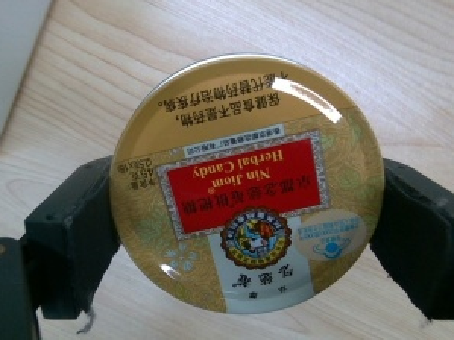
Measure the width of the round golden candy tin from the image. 0.065 metres
